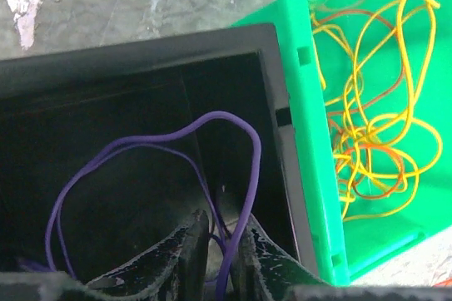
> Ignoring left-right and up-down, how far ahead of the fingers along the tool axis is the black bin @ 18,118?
1.5 in more.
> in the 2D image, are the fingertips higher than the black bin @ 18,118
No.
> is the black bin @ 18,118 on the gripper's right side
no
